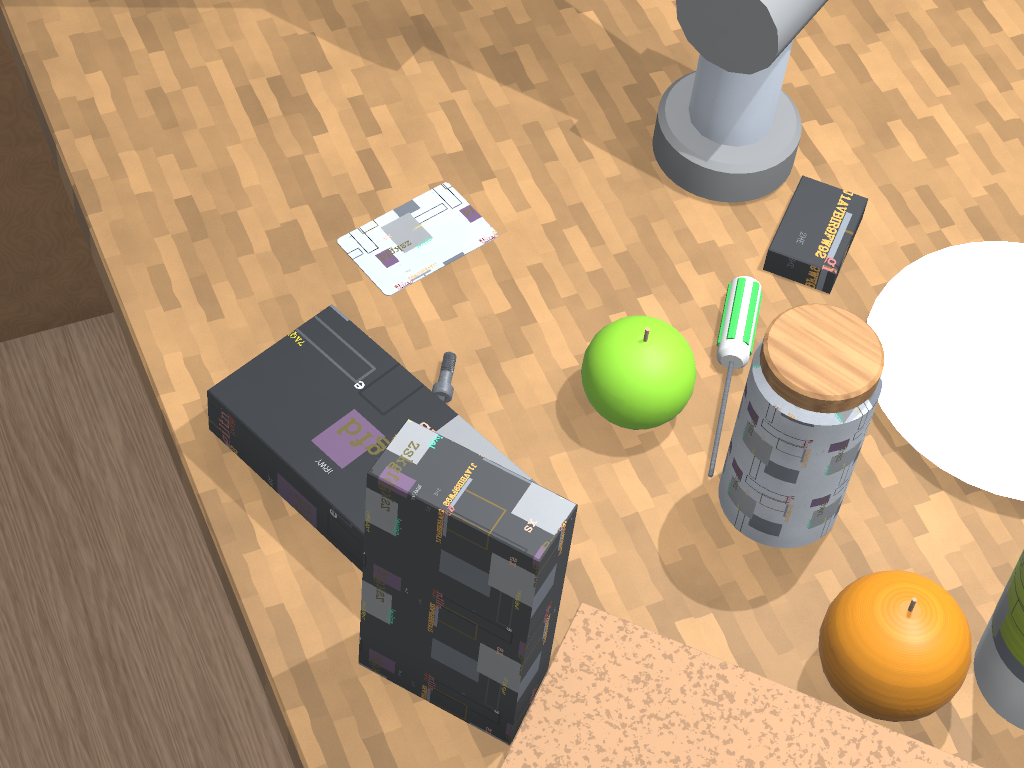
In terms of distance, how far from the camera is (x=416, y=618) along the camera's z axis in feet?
3.687

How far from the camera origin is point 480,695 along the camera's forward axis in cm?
114.7

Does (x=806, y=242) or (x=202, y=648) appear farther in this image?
(x=202, y=648)

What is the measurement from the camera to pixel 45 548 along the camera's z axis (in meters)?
2.005

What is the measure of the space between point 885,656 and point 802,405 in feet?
0.444

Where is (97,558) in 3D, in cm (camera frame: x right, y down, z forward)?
(-37.2, 15.6, 200.3)

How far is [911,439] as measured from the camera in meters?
1.294

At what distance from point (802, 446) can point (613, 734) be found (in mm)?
180

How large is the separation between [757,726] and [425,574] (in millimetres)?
199

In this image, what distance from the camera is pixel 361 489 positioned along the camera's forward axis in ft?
3.982

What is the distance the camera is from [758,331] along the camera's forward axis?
1351 mm

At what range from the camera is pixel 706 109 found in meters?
1.379

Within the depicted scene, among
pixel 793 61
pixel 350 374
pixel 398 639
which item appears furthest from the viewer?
pixel 793 61

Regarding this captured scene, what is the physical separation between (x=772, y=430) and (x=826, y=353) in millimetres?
50

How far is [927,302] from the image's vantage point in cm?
136.1

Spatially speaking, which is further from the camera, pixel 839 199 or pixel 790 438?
pixel 839 199

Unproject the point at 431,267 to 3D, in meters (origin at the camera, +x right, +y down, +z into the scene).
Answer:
(-0.049, -0.071, 1.360)
